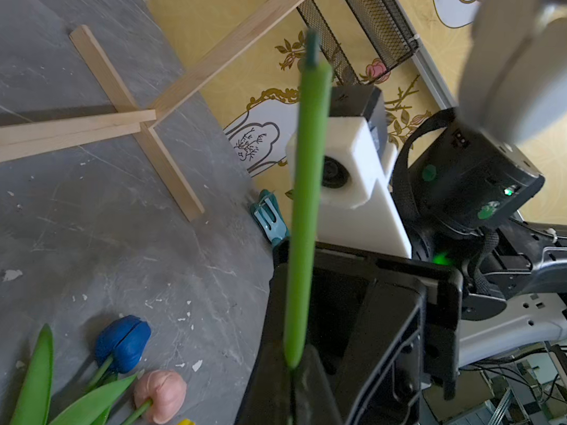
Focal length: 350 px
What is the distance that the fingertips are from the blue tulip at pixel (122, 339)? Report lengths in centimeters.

23.0 cm.

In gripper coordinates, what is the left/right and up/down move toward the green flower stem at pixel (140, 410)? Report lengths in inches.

Left by 4.4 in and down by 7.7 in.

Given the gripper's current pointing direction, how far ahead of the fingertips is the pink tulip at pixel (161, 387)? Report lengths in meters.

0.114 m.

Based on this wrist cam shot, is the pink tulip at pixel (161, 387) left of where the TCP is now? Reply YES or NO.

YES.

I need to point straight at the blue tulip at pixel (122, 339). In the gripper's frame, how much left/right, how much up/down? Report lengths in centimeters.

Left by 12.6 cm and down by 14.7 cm.

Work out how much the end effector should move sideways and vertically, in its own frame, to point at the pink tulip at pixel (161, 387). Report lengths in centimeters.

Left by 9.8 cm and down by 18.6 cm.

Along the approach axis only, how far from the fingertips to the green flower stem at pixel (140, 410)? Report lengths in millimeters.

102 mm.

